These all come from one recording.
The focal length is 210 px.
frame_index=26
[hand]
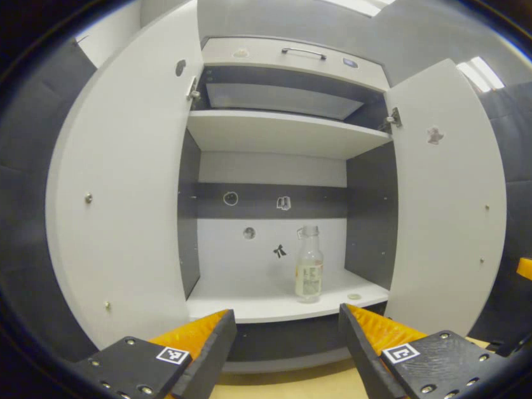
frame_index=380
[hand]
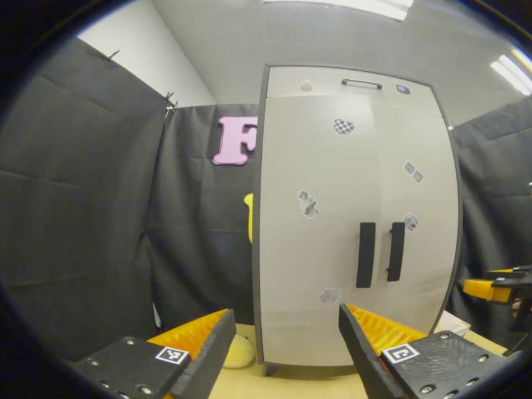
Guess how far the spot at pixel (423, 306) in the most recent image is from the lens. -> About 35.0 centimeters.
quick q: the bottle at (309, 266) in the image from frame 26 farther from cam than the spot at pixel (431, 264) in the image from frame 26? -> Yes
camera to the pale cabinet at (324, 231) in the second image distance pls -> Around 41.5 centimeters.
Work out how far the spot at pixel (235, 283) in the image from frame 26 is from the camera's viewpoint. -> Roughly 53.1 centimeters from the viewpoint.
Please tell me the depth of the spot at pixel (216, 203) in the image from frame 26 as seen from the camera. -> It's 62.1 centimeters away.
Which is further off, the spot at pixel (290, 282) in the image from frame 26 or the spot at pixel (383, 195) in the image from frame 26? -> The spot at pixel (290, 282) in the image from frame 26 is more distant.
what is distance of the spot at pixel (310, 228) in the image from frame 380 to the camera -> I'd estimate 42.1 centimeters.
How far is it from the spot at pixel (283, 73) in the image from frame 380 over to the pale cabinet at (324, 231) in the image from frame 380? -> It comes to 52.3 centimeters.
